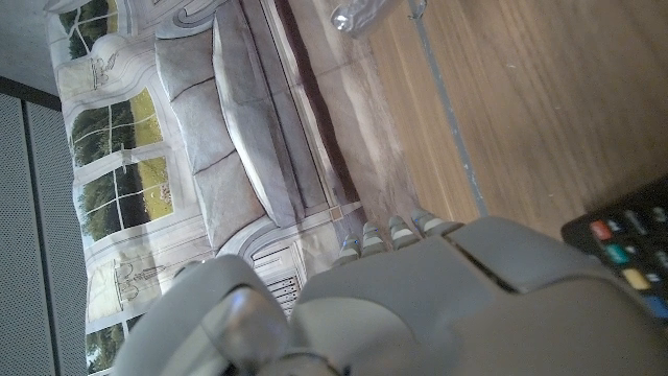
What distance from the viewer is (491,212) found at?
23.0cm

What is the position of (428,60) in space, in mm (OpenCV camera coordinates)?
(118, -145, 274)

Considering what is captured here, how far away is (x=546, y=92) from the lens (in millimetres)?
134

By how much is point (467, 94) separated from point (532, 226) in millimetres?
117

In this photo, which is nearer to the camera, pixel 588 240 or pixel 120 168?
pixel 588 240

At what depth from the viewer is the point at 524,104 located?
0.152 meters

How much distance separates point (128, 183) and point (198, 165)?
0.585 feet

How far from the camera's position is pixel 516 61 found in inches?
5.88

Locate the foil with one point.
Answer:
[364, 13]

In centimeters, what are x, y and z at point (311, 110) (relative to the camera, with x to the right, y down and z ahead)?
(-4.2, -18.4, 55.4)

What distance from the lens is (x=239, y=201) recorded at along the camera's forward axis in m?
0.559

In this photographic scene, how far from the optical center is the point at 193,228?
575 millimetres

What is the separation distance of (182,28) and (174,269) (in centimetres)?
59.9

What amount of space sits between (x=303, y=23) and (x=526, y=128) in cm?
59.1

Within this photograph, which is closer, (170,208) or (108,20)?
(170,208)

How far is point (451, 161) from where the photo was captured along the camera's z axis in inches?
11.38

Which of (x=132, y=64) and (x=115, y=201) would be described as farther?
(x=132, y=64)

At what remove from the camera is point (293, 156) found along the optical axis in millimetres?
532
